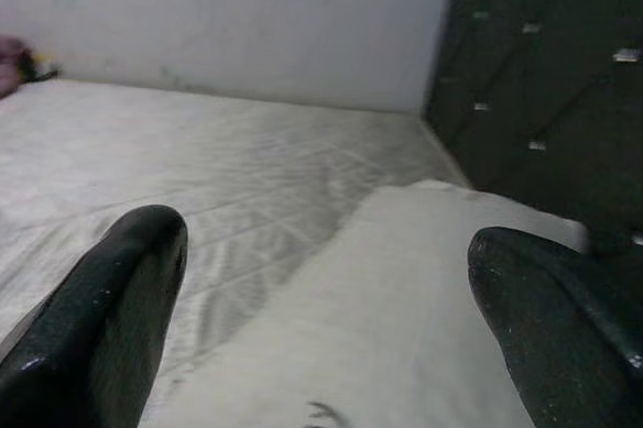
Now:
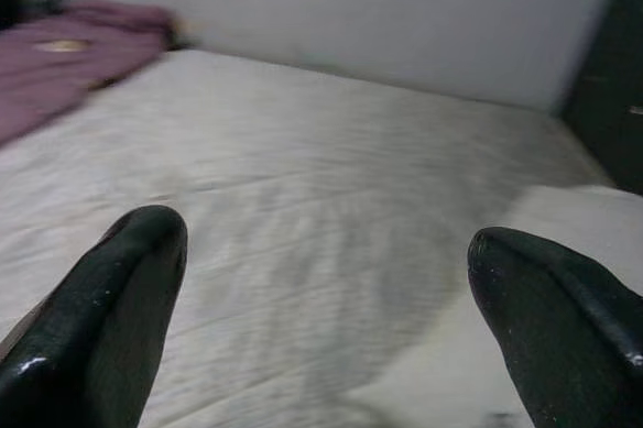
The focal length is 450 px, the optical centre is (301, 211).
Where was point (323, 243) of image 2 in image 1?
hidden
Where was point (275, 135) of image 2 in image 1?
[129, 161]
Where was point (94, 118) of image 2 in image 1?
out of view
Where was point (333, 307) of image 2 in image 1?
hidden
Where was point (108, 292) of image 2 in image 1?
on the gripper
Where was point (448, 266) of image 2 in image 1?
[290, 277]
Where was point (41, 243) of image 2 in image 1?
out of view
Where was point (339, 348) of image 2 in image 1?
hidden
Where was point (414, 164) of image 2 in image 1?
[274, 177]
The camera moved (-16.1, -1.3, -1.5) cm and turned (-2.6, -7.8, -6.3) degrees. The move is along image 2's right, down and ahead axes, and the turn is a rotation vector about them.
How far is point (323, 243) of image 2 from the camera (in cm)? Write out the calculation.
Same point in image 1: hidden, so can't triangulate
Depth by eye ~ 69.9 cm
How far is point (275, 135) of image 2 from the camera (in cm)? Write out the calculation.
Same point in image 1: (129, 161)
Lens distortion: small
Without the rotation = (129, 161) rotated by (2.6, 7.8, 6.3) degrees = (202, 128)
Shift in x = 202 - 275 = -73 px
Pixels from centre = 202 - 301 = -99 px
Depth = (focal length * move right - pixels from centre * move ahead) / shift = (450 * (-16.1) - (-99) * (-1.5)) / (-73) = (-7245 - 148.5) / (-73) = -7393.5 / (-73) = 101.3 cm
